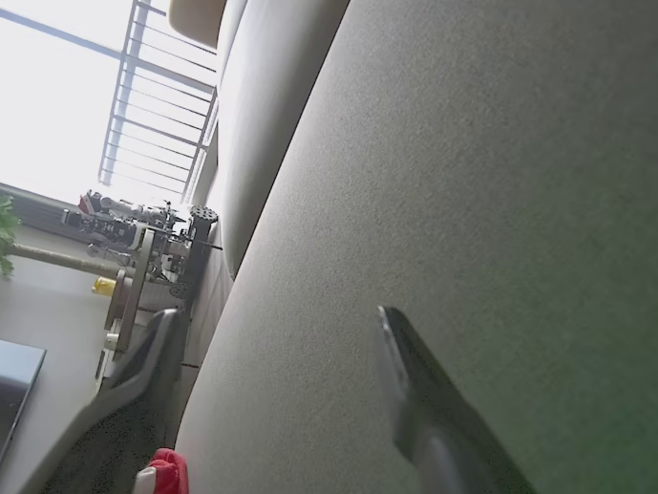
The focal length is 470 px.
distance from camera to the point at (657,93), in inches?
5 inches.

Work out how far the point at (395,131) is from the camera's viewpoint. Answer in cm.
24 centimetres.

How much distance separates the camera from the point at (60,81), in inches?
133 inches.

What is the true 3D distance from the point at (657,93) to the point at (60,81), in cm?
408 centimetres.

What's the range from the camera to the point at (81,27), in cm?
323 centimetres.

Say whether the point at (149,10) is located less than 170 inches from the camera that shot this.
Yes.

